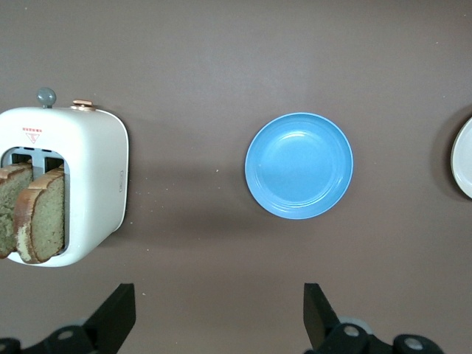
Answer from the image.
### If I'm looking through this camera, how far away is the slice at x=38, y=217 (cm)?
I'd estimate 33.3 centimetres.

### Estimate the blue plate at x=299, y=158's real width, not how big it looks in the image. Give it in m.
I'd say 0.198 metres.

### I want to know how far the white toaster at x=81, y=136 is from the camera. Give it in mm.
Looks like 375 millimetres.

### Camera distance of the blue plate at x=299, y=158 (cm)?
It's about 53.8 centimetres away.

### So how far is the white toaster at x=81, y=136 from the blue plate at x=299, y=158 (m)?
roughly 0.360 metres

